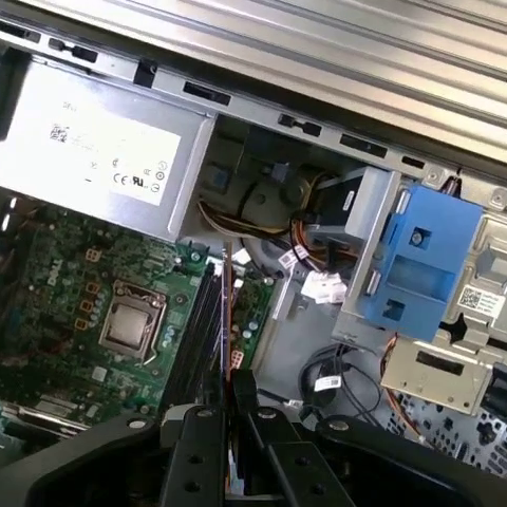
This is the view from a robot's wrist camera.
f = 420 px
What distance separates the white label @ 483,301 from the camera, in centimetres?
24.2 cm

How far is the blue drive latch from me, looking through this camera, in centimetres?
23.4 cm

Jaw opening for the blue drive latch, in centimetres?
4.6 cm

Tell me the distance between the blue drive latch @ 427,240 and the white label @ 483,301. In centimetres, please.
5.2 cm

